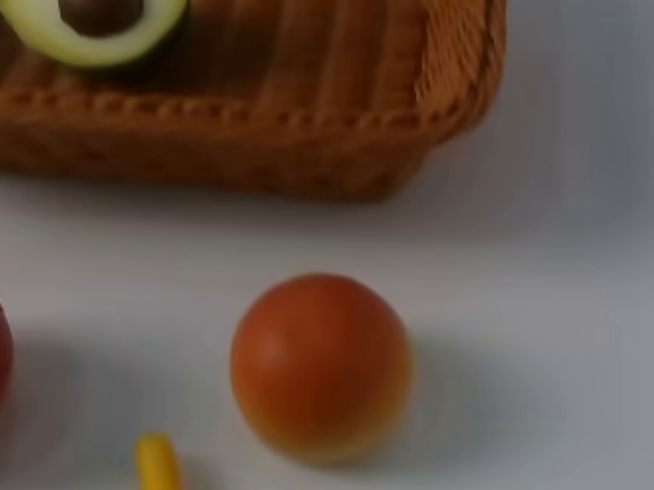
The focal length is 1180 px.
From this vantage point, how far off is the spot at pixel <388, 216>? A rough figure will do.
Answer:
Roughly 51 centimetres from the viewpoint.
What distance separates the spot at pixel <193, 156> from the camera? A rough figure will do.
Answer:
Close to 49 centimetres.
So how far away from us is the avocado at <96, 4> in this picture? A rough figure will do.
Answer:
54 centimetres or so.
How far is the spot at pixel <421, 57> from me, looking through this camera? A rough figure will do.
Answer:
Estimated at 57 centimetres.
